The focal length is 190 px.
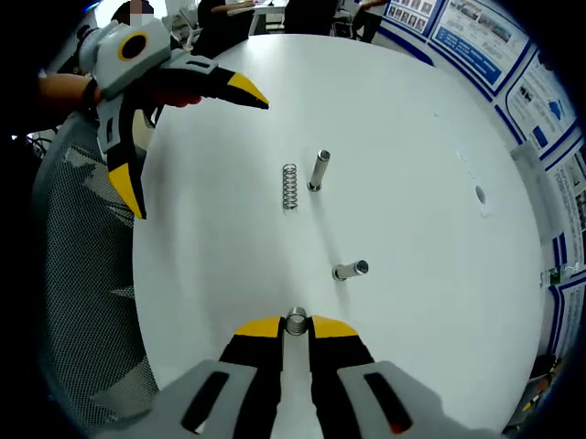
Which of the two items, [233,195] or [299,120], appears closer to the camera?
[233,195]

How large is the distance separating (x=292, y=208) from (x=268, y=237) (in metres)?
0.040

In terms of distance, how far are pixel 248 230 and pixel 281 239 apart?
0.035 meters

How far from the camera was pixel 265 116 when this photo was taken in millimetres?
247

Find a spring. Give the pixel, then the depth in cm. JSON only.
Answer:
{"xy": [297, 321], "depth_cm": 11.5}

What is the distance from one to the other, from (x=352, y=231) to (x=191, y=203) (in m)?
0.185

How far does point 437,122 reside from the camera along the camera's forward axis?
0.302 metres

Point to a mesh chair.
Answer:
(73, 303)

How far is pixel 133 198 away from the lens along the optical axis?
108mm

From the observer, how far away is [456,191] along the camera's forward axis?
243 millimetres

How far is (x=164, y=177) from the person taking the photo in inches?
8.11

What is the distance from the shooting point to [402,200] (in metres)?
0.223

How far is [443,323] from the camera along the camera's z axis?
0.579 ft

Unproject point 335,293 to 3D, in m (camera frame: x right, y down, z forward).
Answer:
(0.039, 0.067, 0.183)

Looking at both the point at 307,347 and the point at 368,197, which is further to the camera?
the point at 368,197

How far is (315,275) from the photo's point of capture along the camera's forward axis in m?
0.187

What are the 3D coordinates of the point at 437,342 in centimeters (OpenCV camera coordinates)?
(18.4, 15.2, 16.8)

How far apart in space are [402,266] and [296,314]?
0.472 feet
